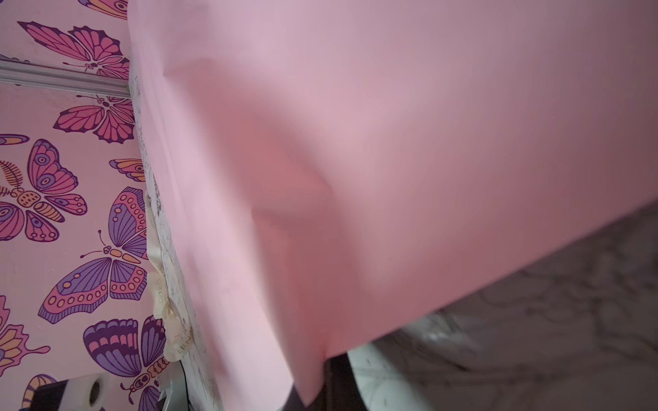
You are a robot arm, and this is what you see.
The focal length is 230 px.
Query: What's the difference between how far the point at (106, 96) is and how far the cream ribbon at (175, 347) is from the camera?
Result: by 15.5 centimetres
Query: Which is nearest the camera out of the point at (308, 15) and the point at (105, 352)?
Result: The point at (308, 15), I think.
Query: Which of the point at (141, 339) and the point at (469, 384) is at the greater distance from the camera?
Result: The point at (141, 339).
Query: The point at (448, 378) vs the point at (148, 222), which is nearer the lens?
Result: The point at (448, 378) is in front.
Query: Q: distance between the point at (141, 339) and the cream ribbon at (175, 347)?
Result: Roughly 18.6 centimetres.
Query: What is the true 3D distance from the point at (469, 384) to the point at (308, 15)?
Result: I get 11.6 centimetres.
